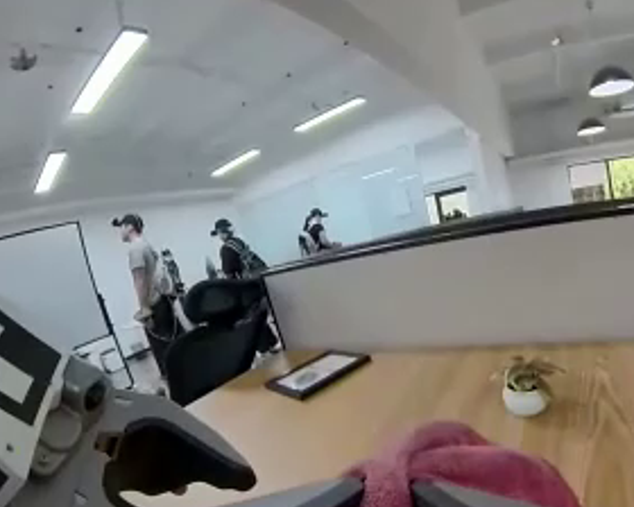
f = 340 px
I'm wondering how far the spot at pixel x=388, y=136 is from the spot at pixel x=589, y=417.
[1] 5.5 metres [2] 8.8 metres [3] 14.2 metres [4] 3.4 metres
[1]
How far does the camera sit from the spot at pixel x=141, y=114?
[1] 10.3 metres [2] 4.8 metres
[2]
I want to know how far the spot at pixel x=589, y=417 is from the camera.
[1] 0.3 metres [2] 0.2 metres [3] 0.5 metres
[1]
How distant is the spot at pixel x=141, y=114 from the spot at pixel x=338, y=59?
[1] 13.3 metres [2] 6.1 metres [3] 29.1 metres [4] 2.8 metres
[4]
